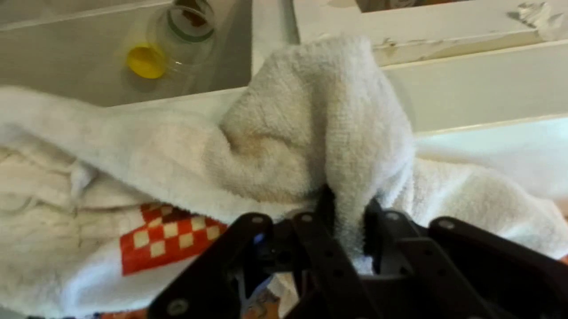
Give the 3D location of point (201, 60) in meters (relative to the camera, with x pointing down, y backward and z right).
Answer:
(-0.167, -0.538, -0.140)

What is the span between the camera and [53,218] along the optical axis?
7.01 inches

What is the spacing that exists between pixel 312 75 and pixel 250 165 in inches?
2.05

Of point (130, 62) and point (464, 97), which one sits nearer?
point (464, 97)

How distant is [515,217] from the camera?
16.9cm

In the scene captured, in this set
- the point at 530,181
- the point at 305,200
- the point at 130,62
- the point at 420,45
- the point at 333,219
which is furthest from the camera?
the point at 130,62

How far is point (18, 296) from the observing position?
0.167 meters

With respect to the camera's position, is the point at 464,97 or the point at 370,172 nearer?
the point at 370,172

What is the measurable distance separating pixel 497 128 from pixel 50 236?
24.3 centimetres

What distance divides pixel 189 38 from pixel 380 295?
0.511 m

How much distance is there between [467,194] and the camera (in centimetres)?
17.5

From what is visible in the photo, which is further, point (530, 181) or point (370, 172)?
point (530, 181)

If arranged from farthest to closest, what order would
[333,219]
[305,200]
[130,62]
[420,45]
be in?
[130,62] > [420,45] > [305,200] > [333,219]

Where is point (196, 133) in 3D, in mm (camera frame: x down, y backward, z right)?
(-15, -169, -46)

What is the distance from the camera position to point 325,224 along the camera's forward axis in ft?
0.408

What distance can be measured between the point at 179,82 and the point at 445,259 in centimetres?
55.4

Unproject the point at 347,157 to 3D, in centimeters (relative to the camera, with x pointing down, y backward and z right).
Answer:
(-0.2, -14.3, 2.7)

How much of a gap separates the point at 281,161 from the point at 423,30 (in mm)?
186

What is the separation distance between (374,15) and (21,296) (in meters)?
0.317

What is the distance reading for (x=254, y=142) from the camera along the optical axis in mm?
163

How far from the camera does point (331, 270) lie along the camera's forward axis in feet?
0.296

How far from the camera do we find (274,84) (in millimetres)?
154

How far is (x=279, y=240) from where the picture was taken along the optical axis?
4.45 inches
